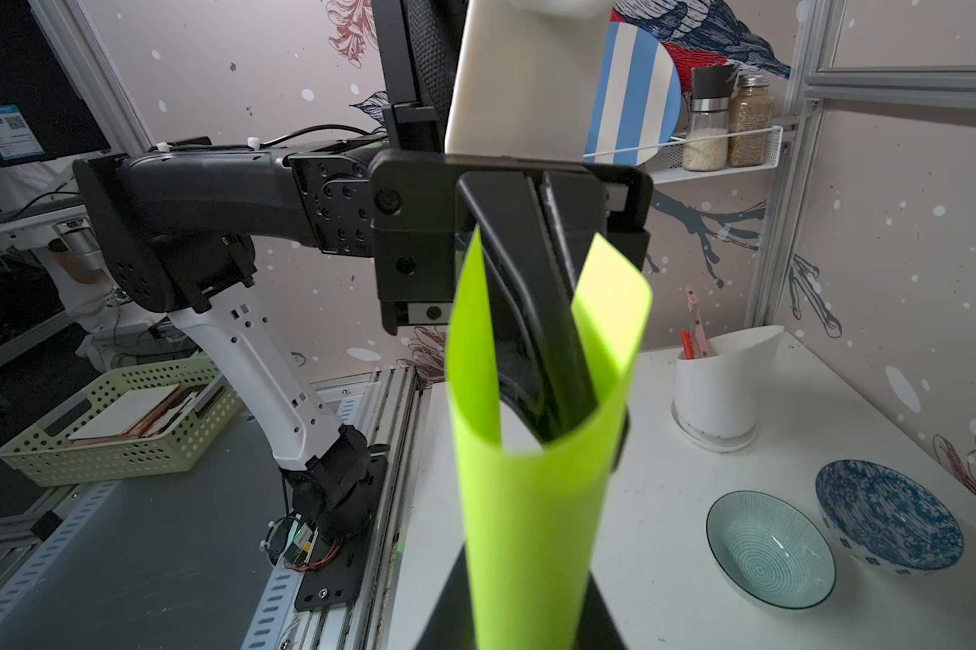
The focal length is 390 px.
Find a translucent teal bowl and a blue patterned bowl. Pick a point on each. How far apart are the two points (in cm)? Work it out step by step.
Translucent teal bowl: at (769, 546), depth: about 42.5 cm
Blue patterned bowl: at (887, 515), depth: about 44.6 cm
Difference across the image: about 15.0 cm
Depth difference = 44.6 - 42.5 = 2.1 cm
Straight-line distance = sqrt(difference across the image^2 + depth difference^2) = sqrt(15.0^2 + 2.1^2) = 15.1 cm
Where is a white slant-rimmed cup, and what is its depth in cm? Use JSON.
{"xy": [717, 382], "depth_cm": 50.6}
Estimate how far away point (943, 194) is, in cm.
48.4
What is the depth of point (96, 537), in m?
0.56
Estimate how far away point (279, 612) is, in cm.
45.3
